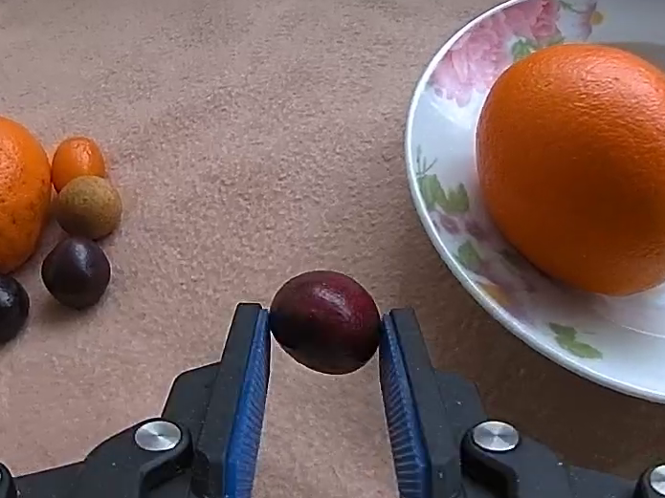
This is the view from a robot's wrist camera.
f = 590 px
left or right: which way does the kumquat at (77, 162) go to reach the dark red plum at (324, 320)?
right
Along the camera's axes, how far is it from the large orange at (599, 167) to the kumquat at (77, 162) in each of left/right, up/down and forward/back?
left 16.6 centimetres / up 0.3 centimetres / forward 10.4 centimetres
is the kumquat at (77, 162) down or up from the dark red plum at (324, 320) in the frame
up
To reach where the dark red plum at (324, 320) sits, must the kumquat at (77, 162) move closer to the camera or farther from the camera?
closer
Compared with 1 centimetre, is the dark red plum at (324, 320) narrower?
no
